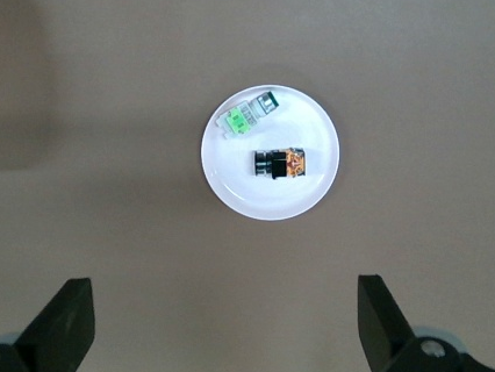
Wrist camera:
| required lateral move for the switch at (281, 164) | right |
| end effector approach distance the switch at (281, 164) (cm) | 42.7 |
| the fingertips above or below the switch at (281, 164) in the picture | below |
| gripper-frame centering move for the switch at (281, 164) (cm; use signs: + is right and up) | (5.0, -4.6) |
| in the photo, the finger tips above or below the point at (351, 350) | above |
